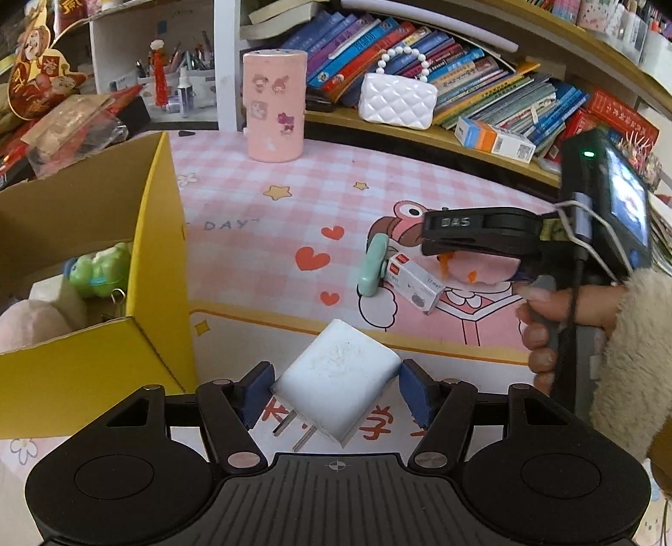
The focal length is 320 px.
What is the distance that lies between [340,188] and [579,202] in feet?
1.061

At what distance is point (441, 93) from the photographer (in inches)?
19.66

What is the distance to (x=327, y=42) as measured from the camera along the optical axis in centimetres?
47.8

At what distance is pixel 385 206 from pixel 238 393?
0.341m

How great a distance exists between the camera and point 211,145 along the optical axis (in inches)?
19.48

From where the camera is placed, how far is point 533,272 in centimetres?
18.3

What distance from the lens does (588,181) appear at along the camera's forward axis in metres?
0.133

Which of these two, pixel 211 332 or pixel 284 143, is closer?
pixel 211 332

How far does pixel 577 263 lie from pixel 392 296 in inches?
7.27

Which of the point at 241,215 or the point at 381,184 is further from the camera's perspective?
the point at 381,184

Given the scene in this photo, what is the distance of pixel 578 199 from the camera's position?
0.130 m

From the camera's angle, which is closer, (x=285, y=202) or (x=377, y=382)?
(x=377, y=382)

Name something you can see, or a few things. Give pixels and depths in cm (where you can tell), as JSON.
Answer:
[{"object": "white charger plug", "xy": [338, 370], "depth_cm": 13.7}, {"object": "mint green case", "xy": [372, 268], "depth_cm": 28.7}, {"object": "yellow box", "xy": [160, 252], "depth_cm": 18.4}, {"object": "heart clip", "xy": [487, 268]}, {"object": "green frog toy", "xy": [99, 268], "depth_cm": 23.1}, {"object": "pink cup", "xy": [273, 104], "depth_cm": 39.0}]

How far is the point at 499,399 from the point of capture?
3.31 inches

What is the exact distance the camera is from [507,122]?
19.89 inches

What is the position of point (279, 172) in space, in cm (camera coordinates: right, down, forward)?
(-8.2, -14.6, 43.9)

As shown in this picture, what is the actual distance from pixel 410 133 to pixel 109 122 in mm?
563

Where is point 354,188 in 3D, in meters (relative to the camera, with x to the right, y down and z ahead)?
(0.025, -0.115, 0.425)
